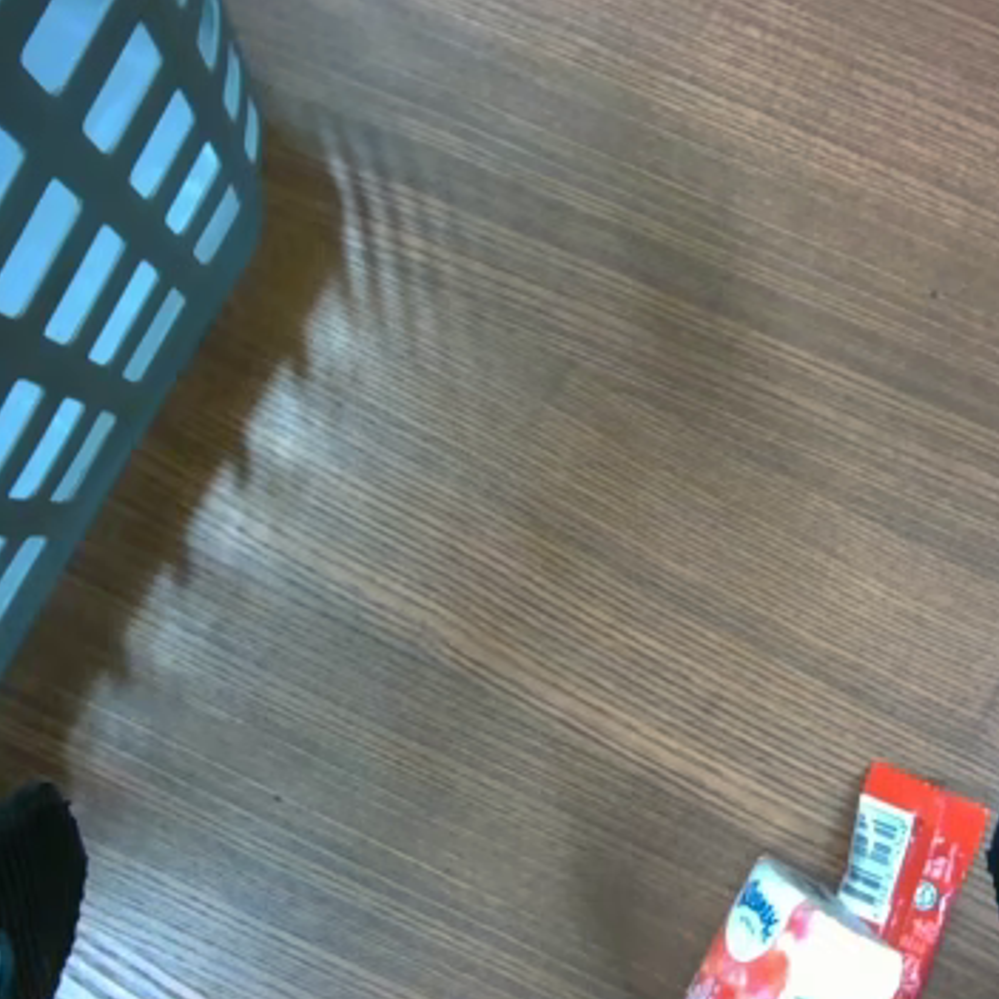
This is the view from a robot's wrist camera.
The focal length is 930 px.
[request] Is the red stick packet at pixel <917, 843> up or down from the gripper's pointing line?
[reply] down
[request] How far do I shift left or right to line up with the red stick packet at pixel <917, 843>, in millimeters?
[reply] 110 mm right
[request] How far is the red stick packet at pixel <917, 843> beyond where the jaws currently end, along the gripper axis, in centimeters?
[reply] 12.8 cm
